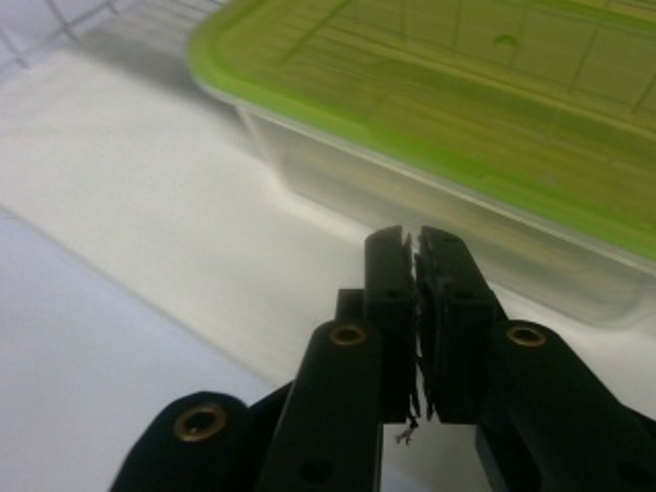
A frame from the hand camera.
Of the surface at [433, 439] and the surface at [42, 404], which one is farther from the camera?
The surface at [42, 404]
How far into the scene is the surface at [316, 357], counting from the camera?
About 6.7 cm
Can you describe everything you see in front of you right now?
My black gripper is in front of a clear plastic container with a see-through green lid. The container rests on a pale, whitish surface, and there is some thin wire grid in the background. The picture is a little blurry.
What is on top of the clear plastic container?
A see-through green lid is on top of the clear container.
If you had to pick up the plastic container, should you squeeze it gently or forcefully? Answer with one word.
Gently
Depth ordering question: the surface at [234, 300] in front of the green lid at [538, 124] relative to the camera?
Yes
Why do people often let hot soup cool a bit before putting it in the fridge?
To avoid warming the other food
